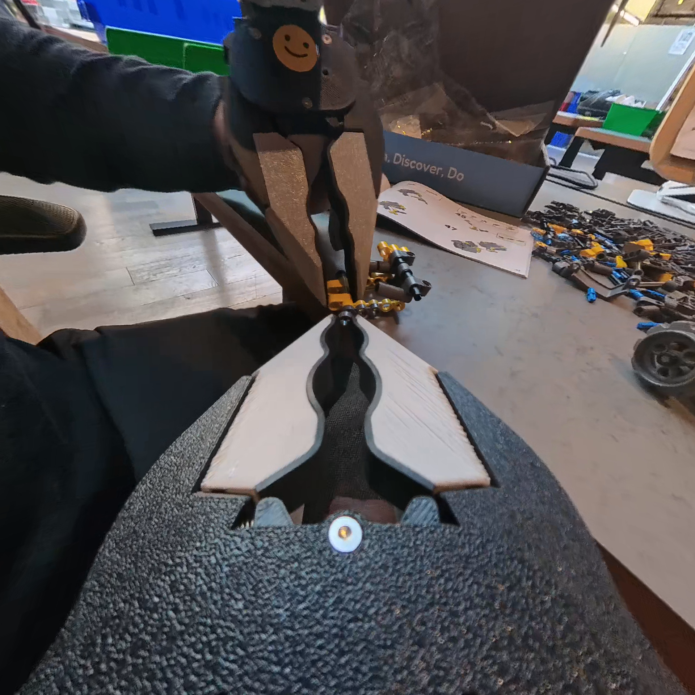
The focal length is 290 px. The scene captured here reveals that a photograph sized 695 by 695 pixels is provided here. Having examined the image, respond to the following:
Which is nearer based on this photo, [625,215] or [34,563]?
[34,563]

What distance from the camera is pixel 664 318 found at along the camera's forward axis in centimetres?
21.8

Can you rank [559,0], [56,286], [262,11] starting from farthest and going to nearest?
[56,286]
[559,0]
[262,11]

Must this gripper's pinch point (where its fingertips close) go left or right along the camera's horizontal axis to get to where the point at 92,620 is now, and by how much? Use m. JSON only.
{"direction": "left", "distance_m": 0.038}

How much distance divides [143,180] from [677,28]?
675.8 centimetres

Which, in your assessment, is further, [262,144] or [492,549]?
[262,144]

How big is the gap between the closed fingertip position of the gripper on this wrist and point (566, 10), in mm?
394

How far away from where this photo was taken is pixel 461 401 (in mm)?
86

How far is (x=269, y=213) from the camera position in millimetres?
164

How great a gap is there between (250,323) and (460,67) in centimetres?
43.9

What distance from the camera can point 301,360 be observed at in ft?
0.34

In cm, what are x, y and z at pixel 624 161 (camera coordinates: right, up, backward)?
(132.5, 88.6, -139.2)

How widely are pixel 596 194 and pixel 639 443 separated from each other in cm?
57.9

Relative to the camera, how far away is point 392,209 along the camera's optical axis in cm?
29.0

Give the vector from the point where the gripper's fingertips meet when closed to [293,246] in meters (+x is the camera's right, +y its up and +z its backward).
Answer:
(-0.031, 0.044, -0.015)

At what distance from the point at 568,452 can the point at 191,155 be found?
12.45 inches

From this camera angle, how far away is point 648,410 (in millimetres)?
155

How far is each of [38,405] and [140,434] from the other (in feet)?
0.19

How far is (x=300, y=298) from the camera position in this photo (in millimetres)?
215

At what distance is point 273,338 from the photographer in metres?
0.24

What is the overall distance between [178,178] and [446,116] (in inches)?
13.40

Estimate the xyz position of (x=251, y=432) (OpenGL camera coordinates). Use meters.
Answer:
(-0.025, -0.022, -0.075)

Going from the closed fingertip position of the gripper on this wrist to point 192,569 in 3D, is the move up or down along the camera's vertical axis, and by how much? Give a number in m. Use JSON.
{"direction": "down", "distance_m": 0.050}

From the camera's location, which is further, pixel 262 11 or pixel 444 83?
pixel 444 83

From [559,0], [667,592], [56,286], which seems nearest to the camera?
[667,592]

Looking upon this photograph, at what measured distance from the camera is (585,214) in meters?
0.42

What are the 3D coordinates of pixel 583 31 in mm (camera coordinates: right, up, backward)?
(235, 314, -290)
